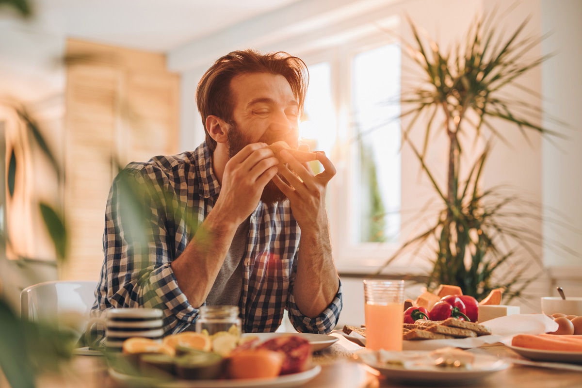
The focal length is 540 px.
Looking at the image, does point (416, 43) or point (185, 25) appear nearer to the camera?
point (416, 43)

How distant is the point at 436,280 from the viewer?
7.73ft

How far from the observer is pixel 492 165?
9.14ft

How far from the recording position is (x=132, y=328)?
2.41 feet

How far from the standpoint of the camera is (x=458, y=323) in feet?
3.09

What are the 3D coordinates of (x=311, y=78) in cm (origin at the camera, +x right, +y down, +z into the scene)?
(17, -94, 439)

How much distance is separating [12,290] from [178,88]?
5.50 metres

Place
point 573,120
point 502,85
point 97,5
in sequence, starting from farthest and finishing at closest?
1. point 97,5
2. point 573,120
3. point 502,85

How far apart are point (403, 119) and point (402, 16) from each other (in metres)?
0.68

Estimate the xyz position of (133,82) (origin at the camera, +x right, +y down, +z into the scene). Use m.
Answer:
(-1.53, -1.08, 5.22)

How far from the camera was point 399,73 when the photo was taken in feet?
12.1

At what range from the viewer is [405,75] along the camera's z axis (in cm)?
348

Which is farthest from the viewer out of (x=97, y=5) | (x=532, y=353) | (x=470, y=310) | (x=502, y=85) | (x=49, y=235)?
(x=97, y=5)

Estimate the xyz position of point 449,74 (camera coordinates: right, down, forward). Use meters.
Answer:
(0.69, -0.52, 2.36)

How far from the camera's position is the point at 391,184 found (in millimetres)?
3793

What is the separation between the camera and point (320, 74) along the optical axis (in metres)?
4.36

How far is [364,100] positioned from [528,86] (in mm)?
1479

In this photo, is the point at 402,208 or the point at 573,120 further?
the point at 402,208

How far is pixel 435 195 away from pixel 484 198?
508 mm

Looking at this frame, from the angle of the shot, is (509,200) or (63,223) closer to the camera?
(63,223)

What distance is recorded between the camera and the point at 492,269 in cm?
223

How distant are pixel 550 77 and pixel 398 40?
1.24 metres

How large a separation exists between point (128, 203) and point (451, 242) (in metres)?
2.30
